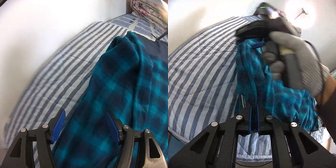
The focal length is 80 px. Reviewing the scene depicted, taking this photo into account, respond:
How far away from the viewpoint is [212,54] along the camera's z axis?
21.2 centimetres

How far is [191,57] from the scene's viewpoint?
17.2 cm

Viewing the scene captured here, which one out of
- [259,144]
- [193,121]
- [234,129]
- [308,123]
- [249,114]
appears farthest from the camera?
[308,123]

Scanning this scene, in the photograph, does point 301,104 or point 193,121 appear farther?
point 301,104

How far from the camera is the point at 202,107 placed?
14.3 centimetres

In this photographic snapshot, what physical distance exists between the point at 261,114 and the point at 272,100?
8.2 centimetres

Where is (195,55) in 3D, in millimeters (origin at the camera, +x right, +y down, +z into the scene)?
(-168, -82, 180)

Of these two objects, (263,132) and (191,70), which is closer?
(263,132)

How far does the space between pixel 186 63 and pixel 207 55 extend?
2.81 inches

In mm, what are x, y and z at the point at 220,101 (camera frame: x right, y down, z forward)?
(-72, 40, 171)

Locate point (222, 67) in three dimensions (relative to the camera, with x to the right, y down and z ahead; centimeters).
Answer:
(-8.3, -4.6, 21.0)

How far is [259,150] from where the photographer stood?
0.488 ft

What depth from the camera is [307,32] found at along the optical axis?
1.16 m

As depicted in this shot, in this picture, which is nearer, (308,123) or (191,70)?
(191,70)

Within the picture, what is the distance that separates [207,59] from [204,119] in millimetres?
163

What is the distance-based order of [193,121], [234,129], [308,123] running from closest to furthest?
1. [234,129]
2. [193,121]
3. [308,123]

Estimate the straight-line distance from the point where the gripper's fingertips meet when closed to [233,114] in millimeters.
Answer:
69

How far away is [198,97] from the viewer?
14.8cm

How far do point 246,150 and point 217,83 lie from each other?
0.581 feet

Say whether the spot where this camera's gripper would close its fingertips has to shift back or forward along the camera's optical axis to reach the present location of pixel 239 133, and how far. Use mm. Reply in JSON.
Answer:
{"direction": "back", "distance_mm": 66}

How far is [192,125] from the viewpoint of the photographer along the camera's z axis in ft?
0.37

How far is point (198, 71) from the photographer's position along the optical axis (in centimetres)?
17.0

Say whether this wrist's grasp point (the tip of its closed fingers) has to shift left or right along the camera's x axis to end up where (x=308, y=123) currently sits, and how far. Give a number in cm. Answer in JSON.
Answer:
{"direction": "right", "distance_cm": 20.1}

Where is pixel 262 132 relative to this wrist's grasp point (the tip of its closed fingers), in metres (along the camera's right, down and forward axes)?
(0.007, 0.013, -0.067)

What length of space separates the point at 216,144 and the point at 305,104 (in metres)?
0.28

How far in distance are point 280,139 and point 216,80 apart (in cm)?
18.5

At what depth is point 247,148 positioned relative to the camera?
14.1cm
